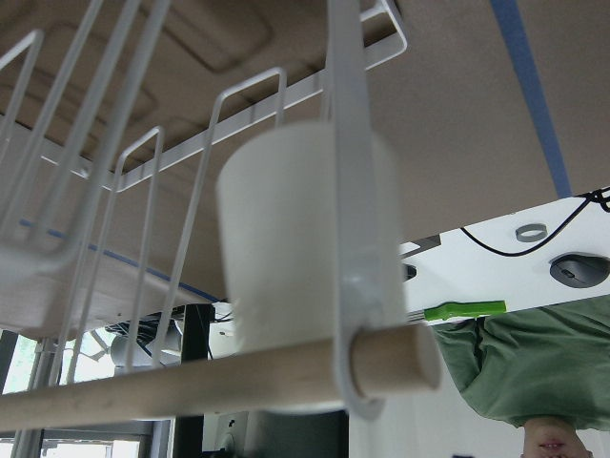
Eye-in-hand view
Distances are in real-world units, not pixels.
[INFO] pixel <199, 260>–pixel <68, 50> distance: 27.2 cm
[INFO] pixel <68, 50> distance to camera: 22.3 cm
[INFO] distance from camera to pixel <544, 176>: 33.2 cm
